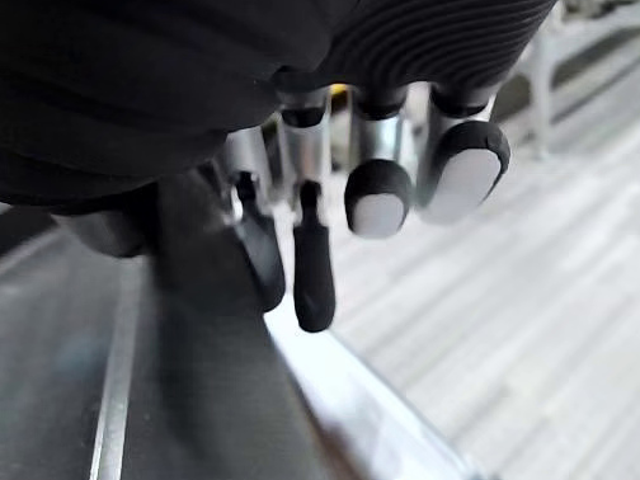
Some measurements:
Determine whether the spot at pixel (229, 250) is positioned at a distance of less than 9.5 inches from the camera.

Yes

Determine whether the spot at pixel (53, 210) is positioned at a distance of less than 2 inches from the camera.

No

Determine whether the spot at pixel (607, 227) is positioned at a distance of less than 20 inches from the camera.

No

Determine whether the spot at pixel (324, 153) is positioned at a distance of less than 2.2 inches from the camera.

No

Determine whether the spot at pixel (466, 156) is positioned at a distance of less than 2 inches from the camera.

No

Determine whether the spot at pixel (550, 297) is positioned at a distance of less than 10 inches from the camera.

No

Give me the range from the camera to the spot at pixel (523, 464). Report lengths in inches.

20.5

